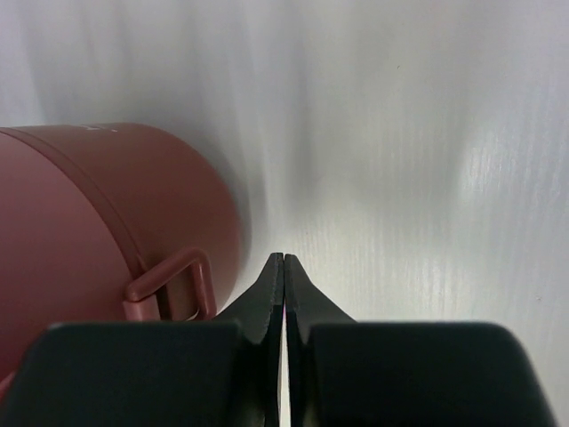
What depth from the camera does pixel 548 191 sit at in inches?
6.15

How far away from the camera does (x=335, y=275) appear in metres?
0.208

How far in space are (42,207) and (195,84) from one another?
0.123m

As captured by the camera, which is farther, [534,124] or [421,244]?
[421,244]

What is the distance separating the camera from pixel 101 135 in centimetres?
15.8

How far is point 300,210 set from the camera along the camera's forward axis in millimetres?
204

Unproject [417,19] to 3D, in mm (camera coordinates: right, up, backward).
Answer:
(58, 89, -156)

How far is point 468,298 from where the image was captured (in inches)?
7.22

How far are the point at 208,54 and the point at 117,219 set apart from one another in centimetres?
11.7

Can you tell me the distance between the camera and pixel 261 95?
0.632 feet

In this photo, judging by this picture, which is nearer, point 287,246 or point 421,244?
point 421,244

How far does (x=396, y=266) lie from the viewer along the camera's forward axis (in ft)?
0.633

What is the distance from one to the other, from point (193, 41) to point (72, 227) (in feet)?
0.439

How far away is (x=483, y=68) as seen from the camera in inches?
5.98

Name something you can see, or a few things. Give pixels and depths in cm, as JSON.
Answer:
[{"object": "loop latch", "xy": [173, 285], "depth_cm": 14.4}]

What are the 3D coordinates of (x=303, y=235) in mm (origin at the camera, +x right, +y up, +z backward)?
(9, -11, -208)

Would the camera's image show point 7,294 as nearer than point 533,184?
Yes

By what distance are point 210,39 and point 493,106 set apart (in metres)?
0.150
